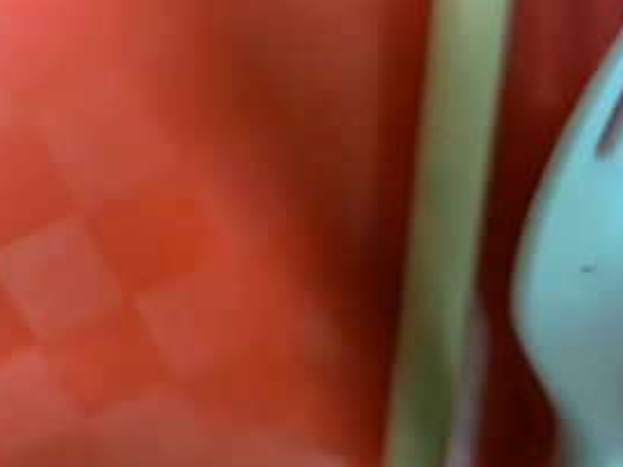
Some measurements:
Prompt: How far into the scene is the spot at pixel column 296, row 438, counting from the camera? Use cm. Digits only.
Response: 9.9

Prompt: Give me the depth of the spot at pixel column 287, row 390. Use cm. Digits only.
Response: 9.6

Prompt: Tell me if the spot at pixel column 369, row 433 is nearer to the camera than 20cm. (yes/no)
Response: yes

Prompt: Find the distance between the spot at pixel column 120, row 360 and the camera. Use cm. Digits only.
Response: 8.8

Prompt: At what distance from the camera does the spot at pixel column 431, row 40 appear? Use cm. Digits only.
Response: 8.6

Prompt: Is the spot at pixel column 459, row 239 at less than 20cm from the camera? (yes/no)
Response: yes

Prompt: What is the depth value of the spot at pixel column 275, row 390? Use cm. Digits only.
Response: 9.5

